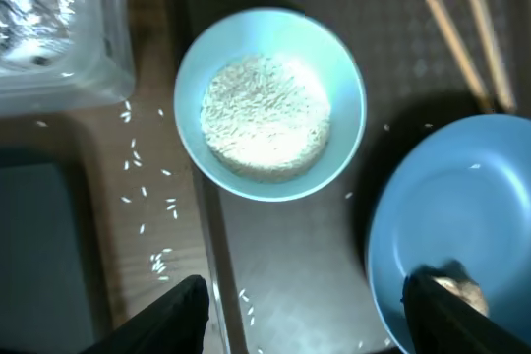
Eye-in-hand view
Q1. to point at the light-blue cup at 260,30 how must the gripper move in left right and up down
No need to be exact.
A1. left 32 mm, then up 66 mm

Q2. Need depth of the brown serving tray at 286,246 from the camera. No need to be exact.
A2. around 255 mm

Q3. Determine if the end effector, advanced 90 mm along its pointing direction, would still be short of the light-blue cup at 260,30. Write 1 for yes and 0 for no.
A3. 1

Q4. For alignment with the large blue dish at 489,206, is a left correction of the hand required? Write 1 for yes and 0 for no.
A4. 0

Q5. How far is the brown serving tray at 286,246 laterally from where the fingertips are? No need to be exact.
A5. left 16 mm

Q6. remaining gripper advance to the large blue dish at 489,206? No need to be exact.
A6. around 176 mm

